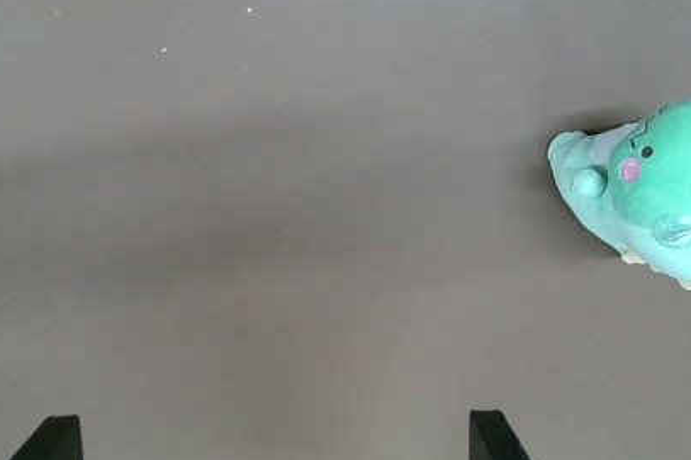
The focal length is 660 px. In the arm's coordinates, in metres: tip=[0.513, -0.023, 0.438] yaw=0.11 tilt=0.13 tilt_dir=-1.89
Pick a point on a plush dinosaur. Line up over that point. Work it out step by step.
Plush dinosaur: at (676, 187)
Spot straight below the gripper: (330, 136)
Offset right in the image ≈ 0.231 m
Offset up in the image ≈ -0.006 m
Image right, in the arm's axes = (cos(yaw), sin(yaw)) = (cos(0.11), sin(0.11)) = (0.994, 0.110)
Image up, in the arm's axes = (-sin(yaw), cos(yaw)) = (-0.110, 0.994)
Move = offset right * image right + offset up * image up = 0.231 * (0.994, 0.110) + (-0.006) * (-0.110, 0.994) = (0.230, 0.019) m
New position = tip + move = (0.513, -0.023) + (0.230, 0.019) = (0.743, -0.004) m
Length of the move = sqrt(0.230^2 + 0.019^2) = 0.231 m
Lined up before the move (within 0.02 m)? 0.231 >= 0.02, so no
